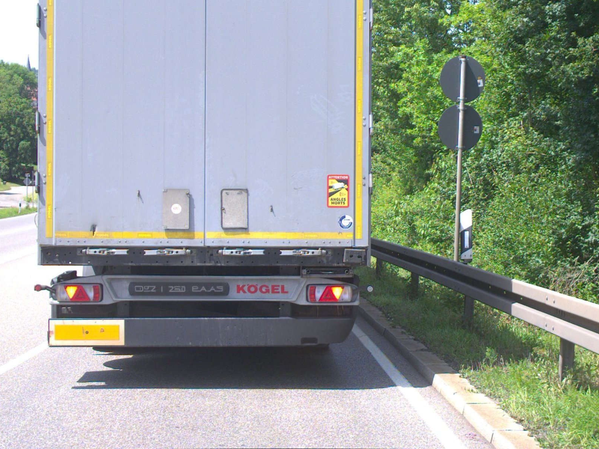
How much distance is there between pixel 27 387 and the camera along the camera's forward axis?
32.7 ft

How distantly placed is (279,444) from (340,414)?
4.27 feet

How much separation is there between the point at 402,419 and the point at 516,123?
14866 mm

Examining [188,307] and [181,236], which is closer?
[181,236]

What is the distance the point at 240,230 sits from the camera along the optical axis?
9.97m

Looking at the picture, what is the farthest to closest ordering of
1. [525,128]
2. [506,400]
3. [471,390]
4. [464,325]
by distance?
[525,128]
[464,325]
[471,390]
[506,400]

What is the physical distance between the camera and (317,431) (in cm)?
918

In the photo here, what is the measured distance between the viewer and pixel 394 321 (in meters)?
14.8

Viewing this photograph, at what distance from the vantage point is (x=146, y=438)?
26.6 feet

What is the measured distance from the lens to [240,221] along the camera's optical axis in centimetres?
1002

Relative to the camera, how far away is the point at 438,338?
12702 mm

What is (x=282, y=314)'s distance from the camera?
10807 millimetres

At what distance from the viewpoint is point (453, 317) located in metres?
14.9

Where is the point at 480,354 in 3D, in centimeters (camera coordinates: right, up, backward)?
(160, -115, -1136)

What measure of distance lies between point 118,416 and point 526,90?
1627 cm

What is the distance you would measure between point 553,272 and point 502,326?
4070mm

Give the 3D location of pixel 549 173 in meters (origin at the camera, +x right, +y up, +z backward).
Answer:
(4.24, 0.86, -21.77)

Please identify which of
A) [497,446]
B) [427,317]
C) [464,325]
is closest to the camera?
[497,446]

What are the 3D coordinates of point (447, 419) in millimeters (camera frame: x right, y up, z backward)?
(1019, -1333, -8831)

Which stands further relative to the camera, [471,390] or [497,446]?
[471,390]

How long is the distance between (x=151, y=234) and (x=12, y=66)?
1638mm

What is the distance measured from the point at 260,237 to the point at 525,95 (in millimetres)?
14797

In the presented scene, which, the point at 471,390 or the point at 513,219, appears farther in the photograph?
the point at 513,219
